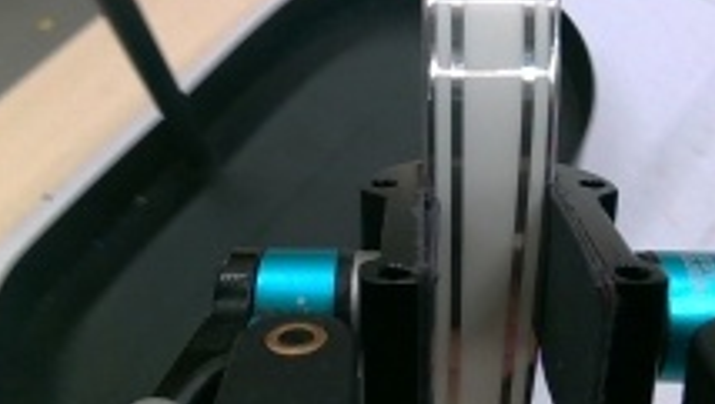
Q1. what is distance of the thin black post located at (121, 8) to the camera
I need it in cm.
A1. Somewhere near 23.5 centimeters.

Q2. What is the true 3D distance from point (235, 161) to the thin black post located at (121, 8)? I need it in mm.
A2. Around 107 millimeters.

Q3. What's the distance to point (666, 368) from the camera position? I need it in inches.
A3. 3.0 inches from the camera.

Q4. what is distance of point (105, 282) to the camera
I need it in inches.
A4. About 12.2 inches from the camera.

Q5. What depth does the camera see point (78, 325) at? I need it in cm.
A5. Estimated at 30.1 centimeters.

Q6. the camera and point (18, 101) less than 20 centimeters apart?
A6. no

